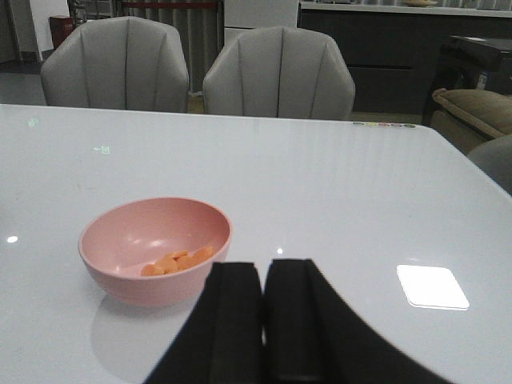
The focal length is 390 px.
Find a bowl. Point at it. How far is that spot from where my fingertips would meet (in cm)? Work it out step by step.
Where the fingertips would meet: at (263, 290), depth: about 11.7 cm
Bowl: at (138, 232), depth: about 38.0 cm
Forward = object depth - fingertip depth = 38.0 - 11.7 = 26.3 cm
Right of the fingertips: about -11.4 cm
Down from the fingertips: about 1.6 cm
Straight-line distance = sqrt(forward^2 + right^2 + down^2) = sqrt(26.3^2 + (-11.4)^2 + 1.6^2) = 28.7 cm
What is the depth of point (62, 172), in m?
0.603
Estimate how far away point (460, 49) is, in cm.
183.4
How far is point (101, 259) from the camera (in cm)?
35.0
